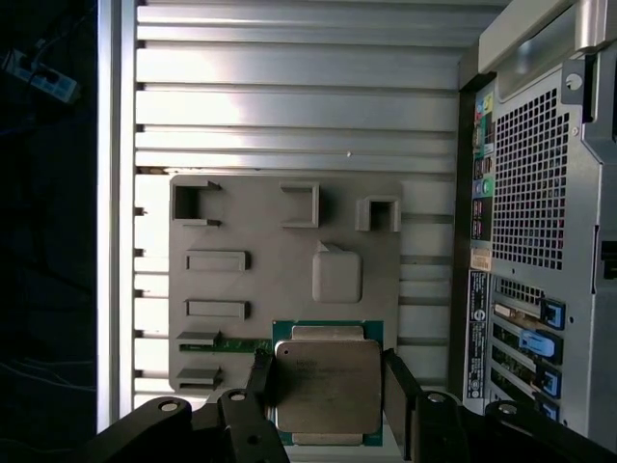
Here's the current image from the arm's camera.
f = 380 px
Q: What is the distance between the camera and the point at column 350, row 157?
A: Roughly 36.1 cm
Q: Estimate the camera's range to the cpu at column 328, row 391.
A: Roughly 15.2 cm
Q: Need depth of the point at column 307, row 398 from the camera.
A: Roughly 15.2 cm
Q: Checking: how far is the point at column 346, row 26 from my camera right now?
A: Roughly 35.6 cm
Q: Compare the point at column 470, row 154 with the point at column 66, row 194: which one is closer to the camera?
A: The point at column 470, row 154
Q: At what distance from the camera does the point at column 72, row 424 appear?
A: Roughly 123.4 cm
Q: Depth estimate for the point at column 159, row 385, please.
A: Roughly 37.4 cm
